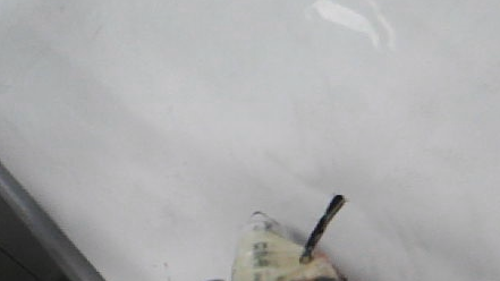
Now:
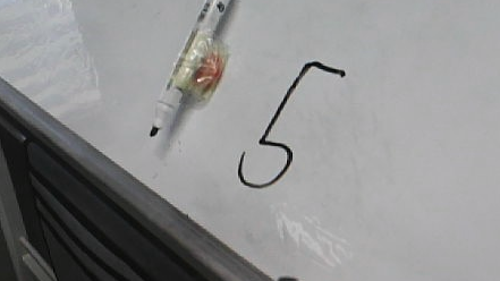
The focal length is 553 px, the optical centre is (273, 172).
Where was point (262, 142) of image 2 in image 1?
out of view
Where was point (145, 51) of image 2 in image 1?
[86, 94]
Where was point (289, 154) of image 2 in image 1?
out of view
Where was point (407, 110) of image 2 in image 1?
out of view
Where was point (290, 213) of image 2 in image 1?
out of view
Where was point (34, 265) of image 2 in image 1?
hidden
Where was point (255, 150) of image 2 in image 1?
out of view
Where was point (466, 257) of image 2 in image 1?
out of view
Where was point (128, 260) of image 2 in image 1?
out of view
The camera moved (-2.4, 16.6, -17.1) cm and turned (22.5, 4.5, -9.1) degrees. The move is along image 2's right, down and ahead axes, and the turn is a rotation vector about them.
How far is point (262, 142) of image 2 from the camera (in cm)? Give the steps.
Match in image 1: out of view, so can't triangulate
Depth by eye ≈ 37.4 cm
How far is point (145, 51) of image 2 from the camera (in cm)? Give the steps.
Match in image 1: (86, 94)
Lens distortion: small
With the camera's turn undone = (86, 94) rotated by (-22.5, -4.5, 9.1) degrees = (31, 281)
Parallax in y = 281 − 51 = 230 px
Pixels from centre = 281 − 172 = 109 px
Depth = (focal length × move down − pixels from centre × move ahead) / parallax = (553 × 16.6 − 109 × (-17.1)) / 230 = (9179.8 − (-1863.9)) / 230 = 11043.7 / 230 = 48.0 cm
